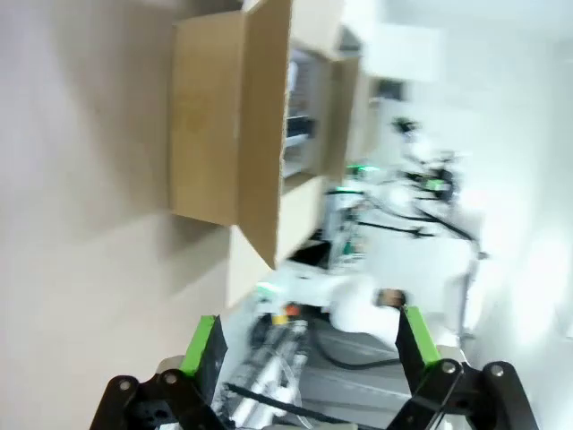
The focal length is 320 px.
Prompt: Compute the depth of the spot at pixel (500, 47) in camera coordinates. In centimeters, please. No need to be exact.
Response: around 231 centimeters

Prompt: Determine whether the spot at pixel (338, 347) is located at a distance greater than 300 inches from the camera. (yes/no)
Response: no

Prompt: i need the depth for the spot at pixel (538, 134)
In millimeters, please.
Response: around 2409 millimeters

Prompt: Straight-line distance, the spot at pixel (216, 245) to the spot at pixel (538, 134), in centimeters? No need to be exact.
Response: around 330 centimeters

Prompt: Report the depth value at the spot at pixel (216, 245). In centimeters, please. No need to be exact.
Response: around 55 centimeters

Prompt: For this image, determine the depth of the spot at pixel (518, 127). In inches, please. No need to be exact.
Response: around 98 inches

